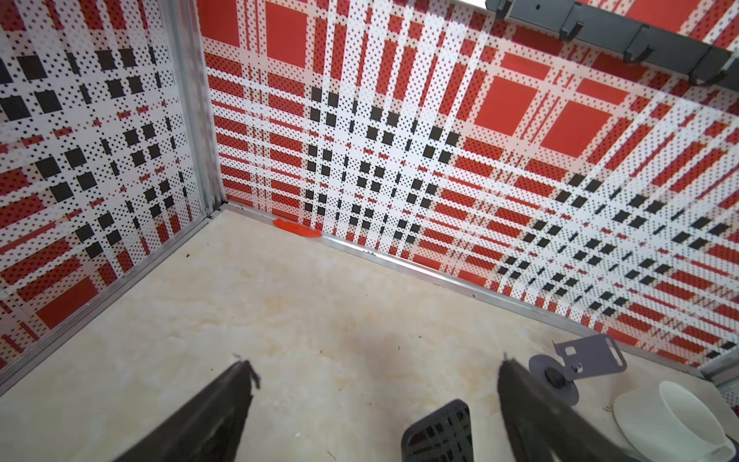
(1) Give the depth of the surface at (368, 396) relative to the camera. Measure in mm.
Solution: 377 mm
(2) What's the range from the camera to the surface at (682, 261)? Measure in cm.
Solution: 49.4 cm
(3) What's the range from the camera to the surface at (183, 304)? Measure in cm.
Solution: 41.0 cm
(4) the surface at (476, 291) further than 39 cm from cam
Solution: Yes
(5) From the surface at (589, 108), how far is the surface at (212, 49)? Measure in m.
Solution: 0.619 m
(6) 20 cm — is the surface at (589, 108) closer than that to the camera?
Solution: No
